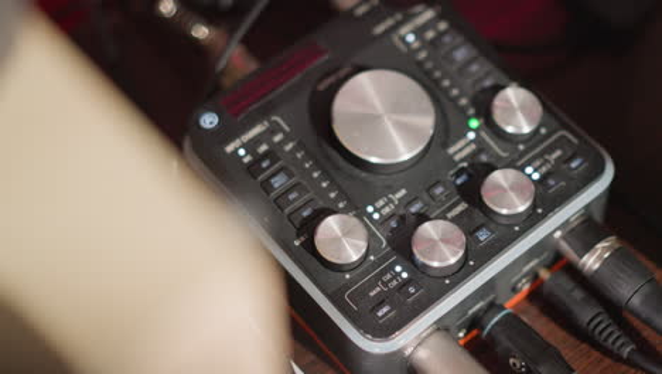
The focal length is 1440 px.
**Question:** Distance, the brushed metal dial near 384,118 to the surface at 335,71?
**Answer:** Somewhere around 0.03m.

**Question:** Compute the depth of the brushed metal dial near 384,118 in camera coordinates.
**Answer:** 0.58m from the camera.

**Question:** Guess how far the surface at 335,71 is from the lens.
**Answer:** 0.60m.

